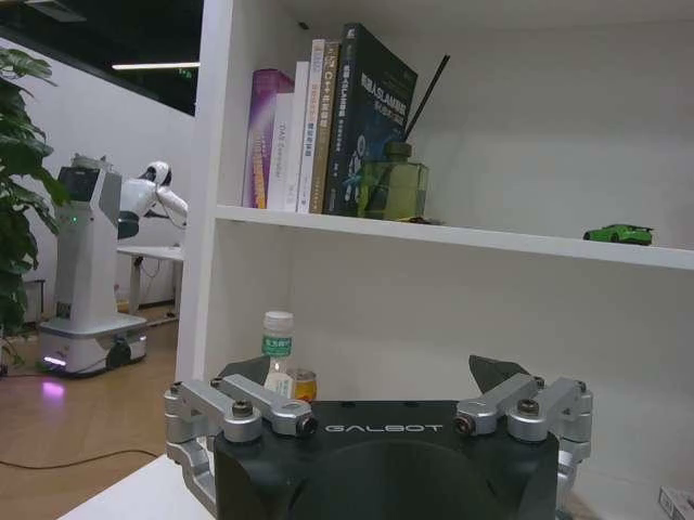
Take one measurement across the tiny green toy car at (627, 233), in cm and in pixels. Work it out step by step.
Physical size ≈ 7.7 cm
Opposite edges: (586, 230), (653, 236)
Size in pixels = √((653 − 586)² + (236 − 230)²) = 67 px
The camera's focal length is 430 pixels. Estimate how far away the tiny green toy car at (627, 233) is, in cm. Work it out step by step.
Depth = focal length × physical size ÷ size in pixels = 430 × 7.7 ÷ 67 = 49.4 cm
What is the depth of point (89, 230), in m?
2.53
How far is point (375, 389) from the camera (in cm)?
77.1
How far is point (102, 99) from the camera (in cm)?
391.2
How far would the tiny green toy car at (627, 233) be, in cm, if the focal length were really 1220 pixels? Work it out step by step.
Depth = focal length × physical size ÷ size in pixels = 1220 × 7.7 ÷ 67 = 140.2 cm
